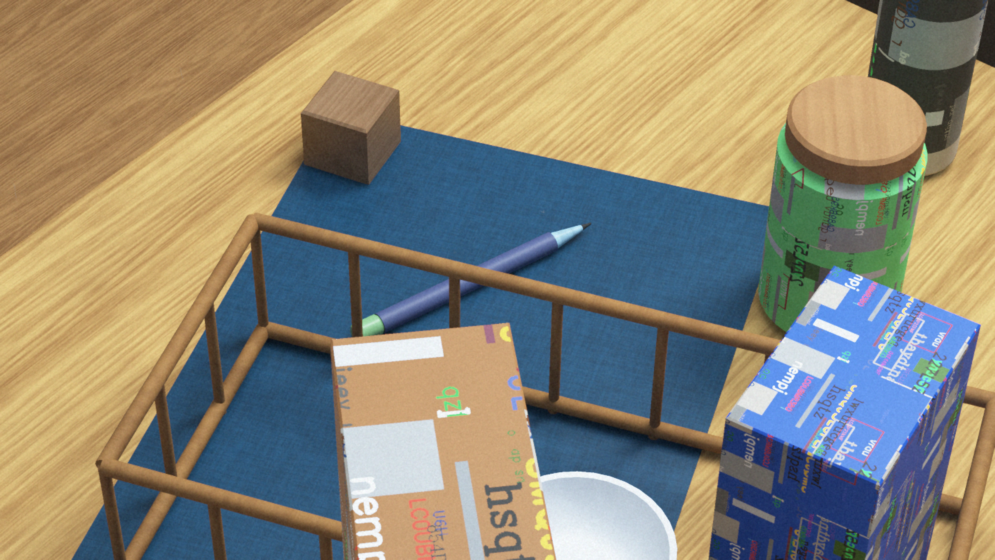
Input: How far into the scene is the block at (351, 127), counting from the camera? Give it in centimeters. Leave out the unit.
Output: 114.9
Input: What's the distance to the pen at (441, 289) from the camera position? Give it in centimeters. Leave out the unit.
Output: 110.4
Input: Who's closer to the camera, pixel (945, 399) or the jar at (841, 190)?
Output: pixel (945, 399)
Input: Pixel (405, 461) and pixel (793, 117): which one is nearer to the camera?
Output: pixel (405, 461)
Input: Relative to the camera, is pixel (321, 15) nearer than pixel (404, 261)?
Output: No
